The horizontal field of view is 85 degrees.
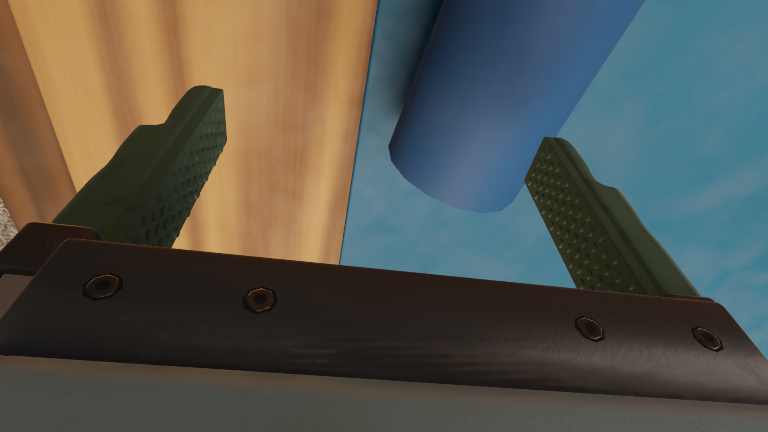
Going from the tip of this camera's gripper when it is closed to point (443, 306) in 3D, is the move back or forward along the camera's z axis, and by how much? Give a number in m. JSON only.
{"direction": "back", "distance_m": 0.086}

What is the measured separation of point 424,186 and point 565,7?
0.099 m

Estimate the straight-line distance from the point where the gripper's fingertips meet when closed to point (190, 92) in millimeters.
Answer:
65

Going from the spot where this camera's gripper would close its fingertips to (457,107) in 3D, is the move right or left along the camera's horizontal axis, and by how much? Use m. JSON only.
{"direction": "right", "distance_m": 0.032}

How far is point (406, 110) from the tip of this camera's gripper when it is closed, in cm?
7.8

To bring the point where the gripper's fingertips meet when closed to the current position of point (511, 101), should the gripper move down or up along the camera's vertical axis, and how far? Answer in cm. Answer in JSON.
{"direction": "up", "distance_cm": 2.2}

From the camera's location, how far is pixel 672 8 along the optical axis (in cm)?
23.4

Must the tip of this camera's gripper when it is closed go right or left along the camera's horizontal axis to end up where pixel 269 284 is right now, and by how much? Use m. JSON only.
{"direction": "left", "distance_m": 0.018}

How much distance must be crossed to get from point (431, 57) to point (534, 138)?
0.061 metres

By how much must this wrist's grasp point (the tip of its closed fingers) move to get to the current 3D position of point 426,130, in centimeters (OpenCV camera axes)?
(2.0, -1.4, 5.5)

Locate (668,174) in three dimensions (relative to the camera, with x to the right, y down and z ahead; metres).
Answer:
(0.206, -0.030, 0.306)

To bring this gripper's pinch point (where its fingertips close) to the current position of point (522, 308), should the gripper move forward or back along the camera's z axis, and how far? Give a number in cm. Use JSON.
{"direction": "back", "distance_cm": 8.3}

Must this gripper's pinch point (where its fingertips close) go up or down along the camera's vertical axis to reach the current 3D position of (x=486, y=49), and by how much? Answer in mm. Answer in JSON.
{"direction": "up", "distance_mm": 41}

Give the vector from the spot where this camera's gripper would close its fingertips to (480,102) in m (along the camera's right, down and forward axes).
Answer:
(0.041, -0.022, 0.035)

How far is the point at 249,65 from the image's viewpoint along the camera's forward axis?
0.256 m

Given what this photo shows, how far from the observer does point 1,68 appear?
35.2 centimetres

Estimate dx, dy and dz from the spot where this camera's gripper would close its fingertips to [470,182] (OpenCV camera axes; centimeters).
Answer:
(4.2, 1.1, 5.8)

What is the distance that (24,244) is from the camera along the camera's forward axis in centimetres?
7.1

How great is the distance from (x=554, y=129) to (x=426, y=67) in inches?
2.66

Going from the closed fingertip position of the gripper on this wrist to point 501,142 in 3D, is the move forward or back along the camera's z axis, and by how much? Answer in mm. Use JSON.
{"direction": "forward", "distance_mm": 44}
